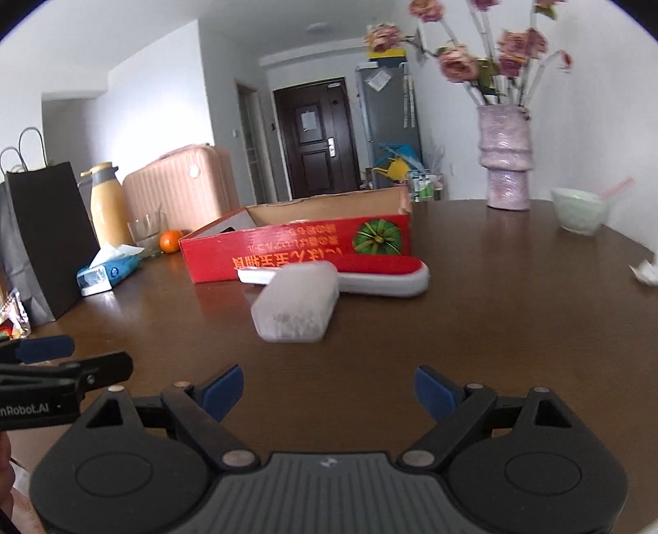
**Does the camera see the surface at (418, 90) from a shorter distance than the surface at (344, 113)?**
yes

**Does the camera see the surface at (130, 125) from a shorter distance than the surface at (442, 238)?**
no

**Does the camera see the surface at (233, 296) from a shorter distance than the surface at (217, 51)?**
yes

